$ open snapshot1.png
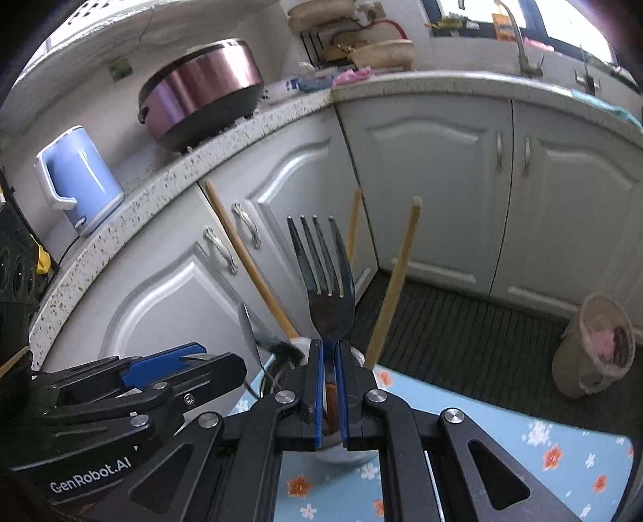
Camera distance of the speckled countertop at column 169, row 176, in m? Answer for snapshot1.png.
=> 0.287 metres.
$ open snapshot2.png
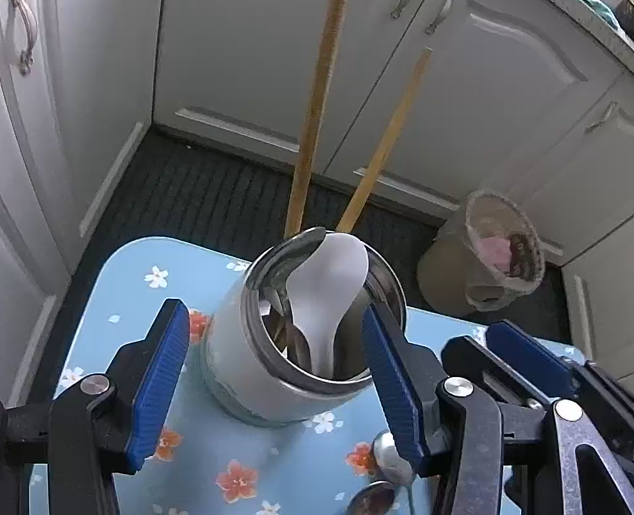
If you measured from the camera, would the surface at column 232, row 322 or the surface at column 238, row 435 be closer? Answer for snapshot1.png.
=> The surface at column 238, row 435.
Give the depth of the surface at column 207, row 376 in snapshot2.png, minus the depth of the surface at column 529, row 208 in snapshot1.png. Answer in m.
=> -0.191 metres.
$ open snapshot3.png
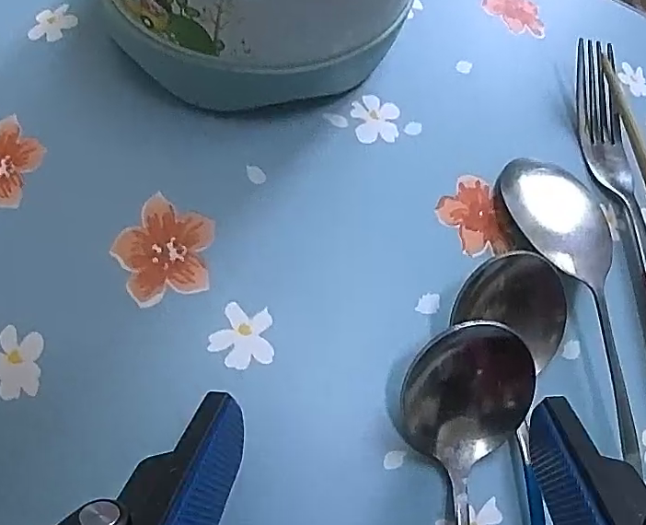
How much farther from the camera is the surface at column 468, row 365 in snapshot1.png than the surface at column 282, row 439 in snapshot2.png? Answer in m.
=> 0.412 metres.
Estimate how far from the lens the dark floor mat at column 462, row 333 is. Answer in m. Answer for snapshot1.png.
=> 0.766 metres.
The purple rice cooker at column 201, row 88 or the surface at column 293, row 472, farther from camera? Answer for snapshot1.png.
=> The purple rice cooker at column 201, row 88.
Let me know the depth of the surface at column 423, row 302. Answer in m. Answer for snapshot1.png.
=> 0.901 metres.
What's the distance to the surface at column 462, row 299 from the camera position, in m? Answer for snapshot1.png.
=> 0.850 metres.
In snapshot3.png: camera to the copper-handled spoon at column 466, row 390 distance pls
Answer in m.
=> 0.145 metres.
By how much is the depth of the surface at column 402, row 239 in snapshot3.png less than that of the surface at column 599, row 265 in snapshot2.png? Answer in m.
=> 0.882 metres.
